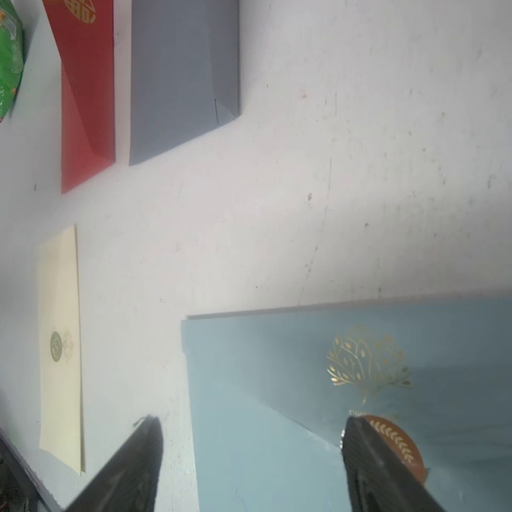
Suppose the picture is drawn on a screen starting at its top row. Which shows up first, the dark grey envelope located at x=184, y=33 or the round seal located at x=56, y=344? the dark grey envelope
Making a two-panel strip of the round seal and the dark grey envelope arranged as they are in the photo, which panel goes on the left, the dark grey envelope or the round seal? the round seal
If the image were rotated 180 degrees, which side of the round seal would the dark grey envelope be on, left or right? left
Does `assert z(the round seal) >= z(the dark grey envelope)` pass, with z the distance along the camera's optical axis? yes
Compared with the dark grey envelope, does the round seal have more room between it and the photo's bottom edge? no
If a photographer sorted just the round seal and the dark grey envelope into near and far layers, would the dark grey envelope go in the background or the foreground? the foreground
